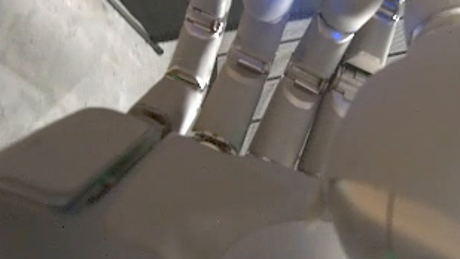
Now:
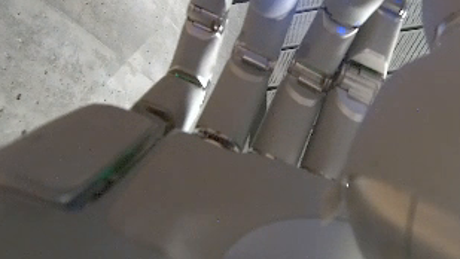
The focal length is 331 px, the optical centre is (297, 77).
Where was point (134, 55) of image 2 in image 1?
[67, 96]
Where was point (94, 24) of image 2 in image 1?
[21, 63]
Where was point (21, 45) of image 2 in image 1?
out of view
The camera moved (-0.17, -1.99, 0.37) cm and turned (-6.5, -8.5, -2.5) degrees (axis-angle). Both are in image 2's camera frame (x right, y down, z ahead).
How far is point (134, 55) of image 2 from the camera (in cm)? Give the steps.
In image 1: (67, 96)
Lens distortion: small
With the camera's turn undone = (67, 96) rotated by (6.5, 8.5, 2.5) degrees = (133, 50)
Shift in y = 50 − 55 = -5 px, too small to triangulate
Estimated depth ≈ 83.1 cm
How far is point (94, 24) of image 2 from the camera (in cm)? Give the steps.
In image 1: (21, 63)
Lens distortion: small
With the camera's turn undone = (21, 63) rotated by (6.5, 8.5, 2.5) degrees = (94, 18)
Shift in y = 18 − 24 = -6 px, too small to triangulate
Estimated depth ≈ 71.8 cm
